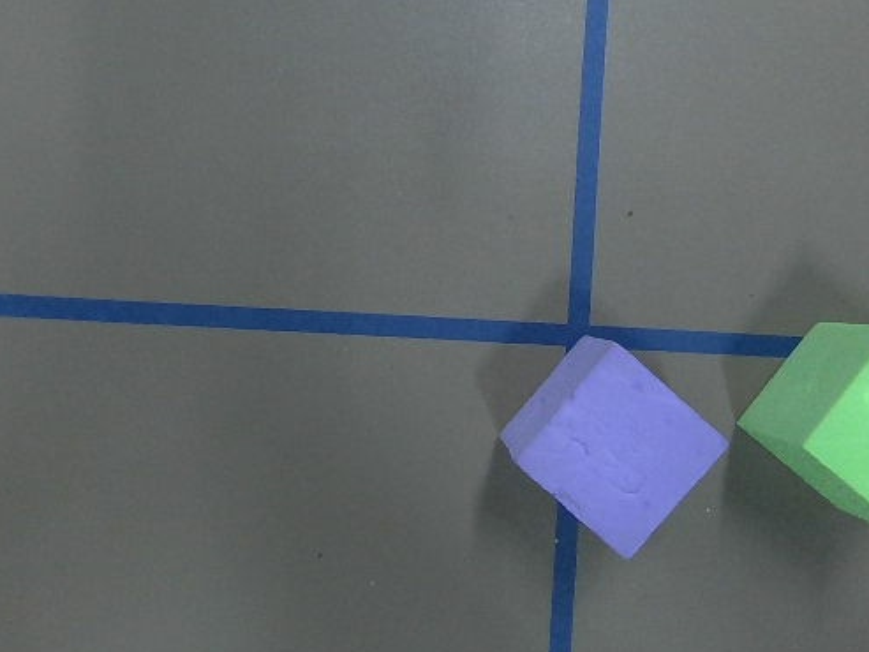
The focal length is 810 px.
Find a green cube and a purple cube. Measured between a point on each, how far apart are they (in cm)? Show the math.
Green cube: at (861, 413), depth ~ 31.1 cm
Purple cube: at (605, 437), depth ~ 30.9 cm
Gap across the image ~ 9.9 cm
Depth gap = 31.1 - 30.9 = 0.2 cm
Total distance = sqrt(gap across the image**2 + depth gap**2) = sqrt(9.9**2 + 0.2**2) = 9.9 cm
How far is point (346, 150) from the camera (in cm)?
36.6
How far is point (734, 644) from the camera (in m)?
0.368
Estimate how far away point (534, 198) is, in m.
0.369
